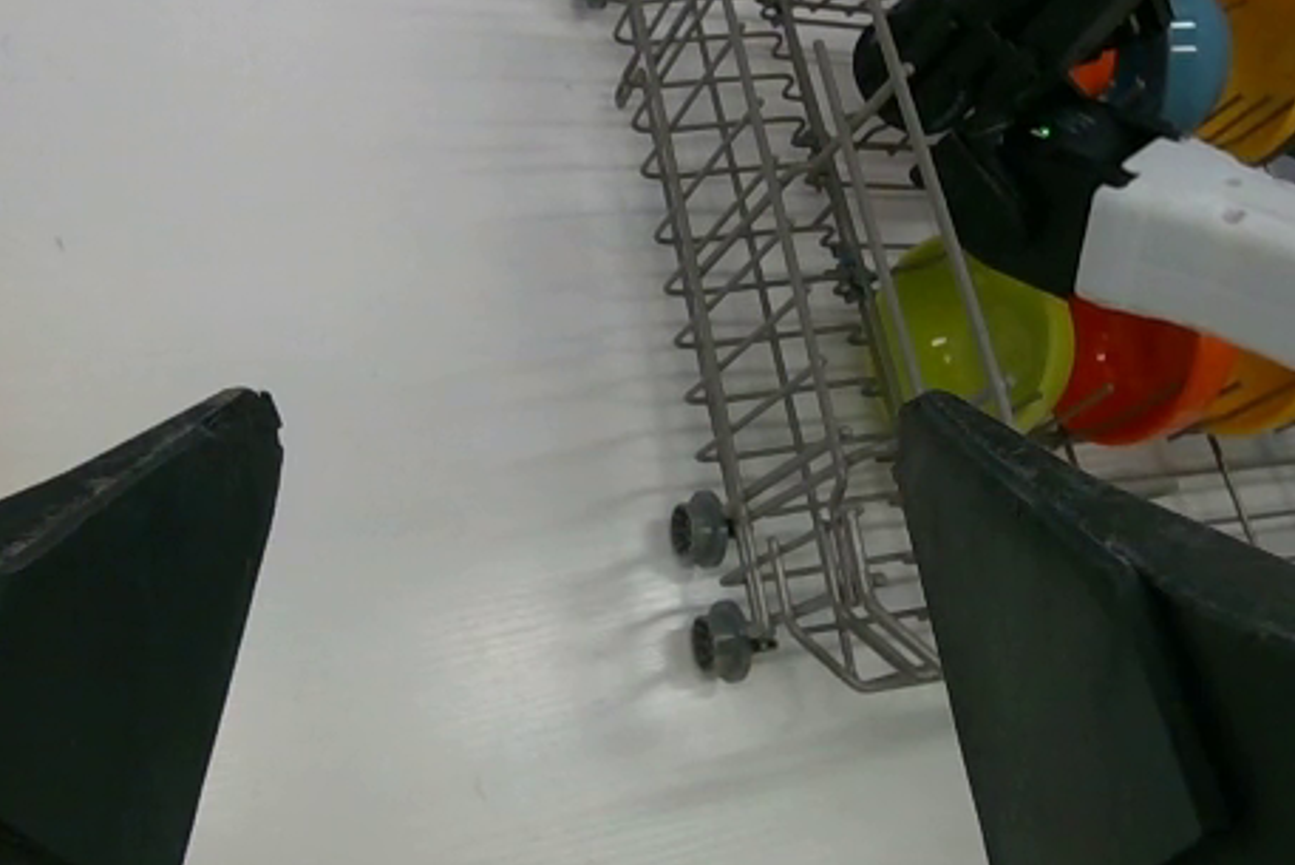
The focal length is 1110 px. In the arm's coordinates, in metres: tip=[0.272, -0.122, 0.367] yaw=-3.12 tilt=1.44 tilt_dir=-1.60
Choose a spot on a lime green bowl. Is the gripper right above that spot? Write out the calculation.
Lime green bowl: at (1032, 324)
Where the gripper would land: (321, 768)
Error right in the image ≈ 0.289 m
Error up in the image ≈ 0.190 m
Image right, in the arm's axes = (cos(yaw), sin(yaw)) = (cos(-3.12), sin(-3.12)) = (-1.000, -0.022)
Image up, in the arm's axes = (-sin(yaw), cos(yaw)) = (0.022, -1.000)
Move = error right × image right + error up × image up = 0.289 × (-1.000, -0.022) + 0.190 × (0.022, -1.000) = (-0.285, -0.196) m
Target = tip + move = (0.272, -0.122) + (-0.285, -0.196) = (-0.013, -0.318) m
Length of the move = √((-0.285)² + (-0.196)²) = 0.346 m
Lined up (within 0.02 m)? 0.346 ≥ 0.02, so no
